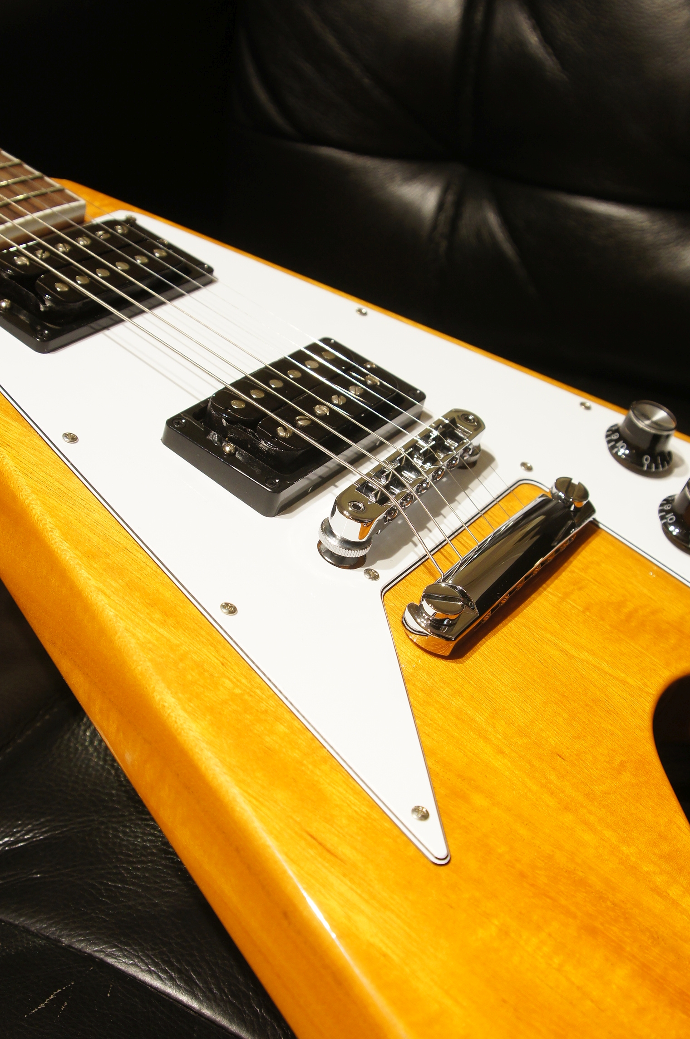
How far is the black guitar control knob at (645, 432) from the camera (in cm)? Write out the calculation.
Opposite edges: (645, 400), (645, 473)
Physical span ≈ 2.6 cm
Span in pixels = 473 - 400 = 73 px
Focal length ≈ 1300 px
Depth = focal length · physical span / span in pixels = 1300 · 2.6 / 73 = 46.3 cm
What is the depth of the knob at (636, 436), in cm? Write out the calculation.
Opposite edges: (645, 400), (645, 473)
Physical span ≈ 2.6 cm
Span in pixels = 473 - 400 = 73 px
Depth = focal length · physical span / span in pixels = 1300 · 2.6 / 73 = 46.3 cm
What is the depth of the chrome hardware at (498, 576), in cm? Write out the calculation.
Opposite edges: (414, 642), (586, 487)
Physical span ≈ 7.0 cm
Span in pixels = √((586 - 414)² + (642 - 487)²) = 232 px
Depth = focal length · physical span / span in pixels = 1300 · 7.0 / 232 = 39.2 cm
